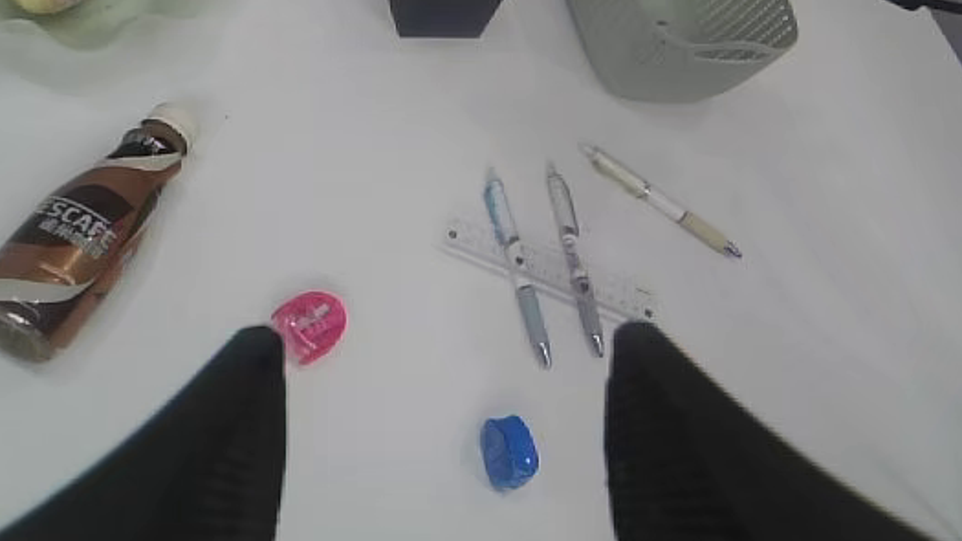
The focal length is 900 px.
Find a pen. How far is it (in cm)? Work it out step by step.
Location: (600, 158)
Edge pixels: (582, 148), (739, 256)
Size in pixels = √((739 − 582)² + (256 − 148)²) = 191 px
Physical size ≈ 14.5 cm
Depth = focal length × physical size / size in pixels = 900 × 14.5 / 191 = 68.3 cm
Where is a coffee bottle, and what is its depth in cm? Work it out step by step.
Location: (33, 296)
Edge pixels: (51, 194), (127, 259)
Size in pixels = √((127 − 51)² + (259 − 194)²) = 100 px
Physical size ≈ 5.3 cm
Depth = focal length × physical size / size in pixels = 900 × 5.3 / 100 = 47.7 cm
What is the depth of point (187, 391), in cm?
9.9
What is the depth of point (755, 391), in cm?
63.8
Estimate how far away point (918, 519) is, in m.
0.630
